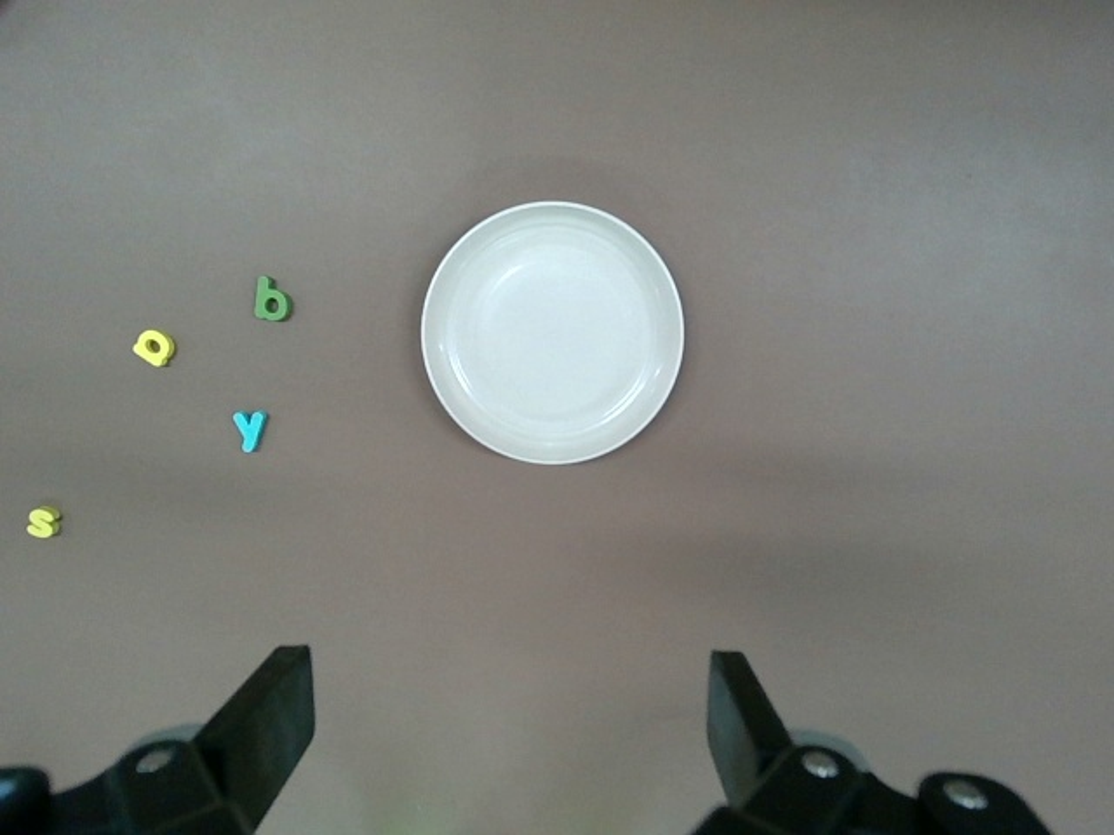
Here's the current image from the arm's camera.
### Determine the physical width of the plate. Reply in plain English.
It's about 198 mm across.

### How far off is the plate from whoever took this picture? Reply in plain English.
About 526 mm from the camera.

